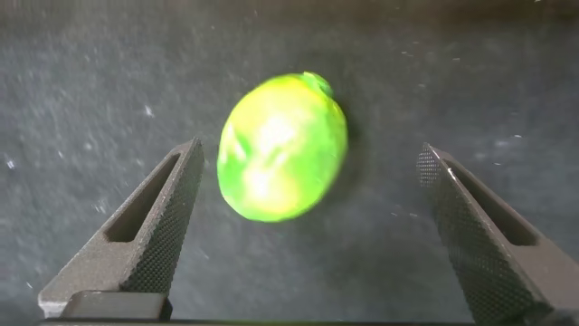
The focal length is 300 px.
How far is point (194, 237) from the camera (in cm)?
21.3
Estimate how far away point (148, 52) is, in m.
0.181
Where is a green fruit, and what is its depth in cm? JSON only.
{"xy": [284, 135], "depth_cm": 12.7}
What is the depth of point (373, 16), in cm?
16.3
